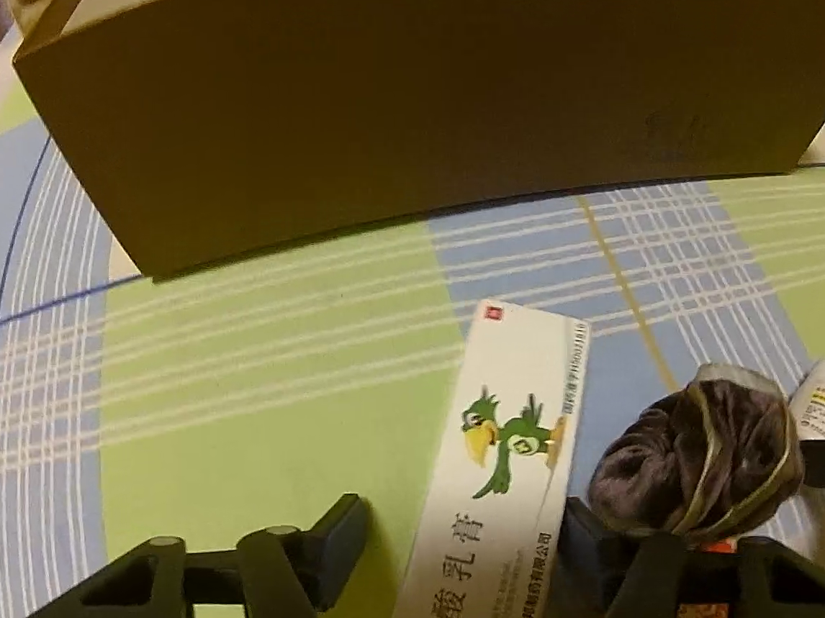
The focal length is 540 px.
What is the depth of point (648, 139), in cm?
20.7
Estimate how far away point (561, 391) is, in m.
0.167
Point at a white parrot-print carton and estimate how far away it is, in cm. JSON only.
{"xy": [512, 467], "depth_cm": 15.7}
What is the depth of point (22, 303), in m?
0.193
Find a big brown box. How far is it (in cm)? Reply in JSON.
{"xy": [440, 100], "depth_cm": 16.4}
